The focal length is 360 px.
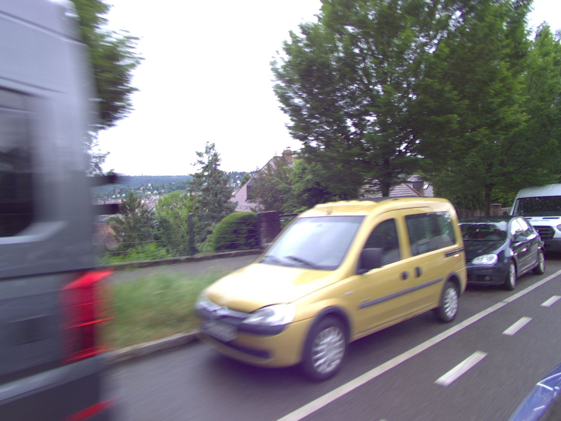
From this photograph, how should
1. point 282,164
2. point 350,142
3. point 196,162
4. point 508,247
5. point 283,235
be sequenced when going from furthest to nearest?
point 196,162, point 282,164, point 350,142, point 508,247, point 283,235

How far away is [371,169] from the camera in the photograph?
7.99 metres

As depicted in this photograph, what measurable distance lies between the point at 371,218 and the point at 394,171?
485cm

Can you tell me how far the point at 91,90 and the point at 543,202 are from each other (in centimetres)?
1673

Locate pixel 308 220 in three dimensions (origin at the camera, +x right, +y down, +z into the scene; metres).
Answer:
(0.39, 0.13, 5.15)

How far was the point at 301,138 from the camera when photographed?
884 cm

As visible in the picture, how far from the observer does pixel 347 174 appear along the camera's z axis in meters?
9.34

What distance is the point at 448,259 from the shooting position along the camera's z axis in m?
5.14

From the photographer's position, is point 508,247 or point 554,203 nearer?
point 508,247

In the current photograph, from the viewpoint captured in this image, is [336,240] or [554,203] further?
[554,203]

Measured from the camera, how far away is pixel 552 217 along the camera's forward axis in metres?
11.9

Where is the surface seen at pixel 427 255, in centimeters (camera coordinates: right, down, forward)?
(190, 56, 476)

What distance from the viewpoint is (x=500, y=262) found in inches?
284

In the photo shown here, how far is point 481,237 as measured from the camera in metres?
9.32

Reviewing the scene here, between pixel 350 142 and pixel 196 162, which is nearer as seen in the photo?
pixel 350 142

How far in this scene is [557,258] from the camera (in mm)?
11648

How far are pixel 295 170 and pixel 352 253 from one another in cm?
894

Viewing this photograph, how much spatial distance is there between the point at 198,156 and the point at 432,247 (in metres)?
25.9

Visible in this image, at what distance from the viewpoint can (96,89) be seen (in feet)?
6.34

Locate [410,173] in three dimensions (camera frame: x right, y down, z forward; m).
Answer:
(3.13, -0.87, 8.84)

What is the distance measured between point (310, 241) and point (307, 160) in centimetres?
460

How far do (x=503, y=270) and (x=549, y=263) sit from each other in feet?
15.8

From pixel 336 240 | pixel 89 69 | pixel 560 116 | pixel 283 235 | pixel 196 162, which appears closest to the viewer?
pixel 89 69
